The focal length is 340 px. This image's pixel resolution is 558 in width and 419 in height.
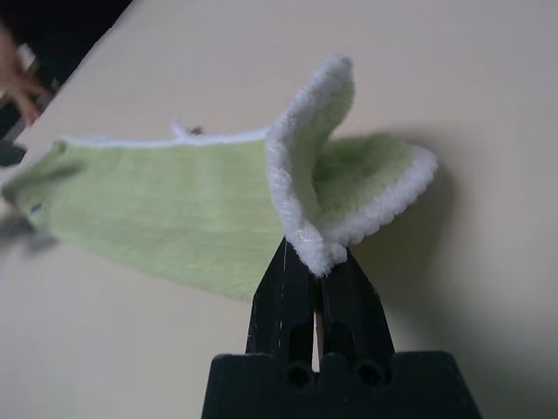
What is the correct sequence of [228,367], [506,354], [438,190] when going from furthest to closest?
1. [438,190]
2. [506,354]
3. [228,367]

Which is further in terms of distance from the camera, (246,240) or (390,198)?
(246,240)

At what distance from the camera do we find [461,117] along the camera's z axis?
0.199 meters

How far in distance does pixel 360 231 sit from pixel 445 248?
0.059 meters

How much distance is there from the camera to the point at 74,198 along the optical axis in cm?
35.3

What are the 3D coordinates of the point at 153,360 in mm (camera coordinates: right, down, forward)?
(-76, 93, 212)

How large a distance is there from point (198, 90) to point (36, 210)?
22.8 cm

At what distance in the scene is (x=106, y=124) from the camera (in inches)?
17.75

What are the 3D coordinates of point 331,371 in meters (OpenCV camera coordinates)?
(0.011, 0.030, 0.064)

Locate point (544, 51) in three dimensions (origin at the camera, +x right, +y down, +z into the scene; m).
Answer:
(0.154, -0.091, 0.197)

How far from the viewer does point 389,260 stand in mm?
175

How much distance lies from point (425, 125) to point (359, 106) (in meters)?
0.052

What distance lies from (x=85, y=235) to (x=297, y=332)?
0.957 feet

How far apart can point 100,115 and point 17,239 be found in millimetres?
194

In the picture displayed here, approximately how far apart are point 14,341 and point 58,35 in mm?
638

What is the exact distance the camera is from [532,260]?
5.67 inches

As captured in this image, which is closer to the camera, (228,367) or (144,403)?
(228,367)

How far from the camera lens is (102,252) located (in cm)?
29.1

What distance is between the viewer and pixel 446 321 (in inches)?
5.83

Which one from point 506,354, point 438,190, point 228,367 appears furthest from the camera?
point 438,190

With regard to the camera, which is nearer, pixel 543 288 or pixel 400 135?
pixel 543 288

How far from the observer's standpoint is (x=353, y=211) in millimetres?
141

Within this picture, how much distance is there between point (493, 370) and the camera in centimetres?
13.1
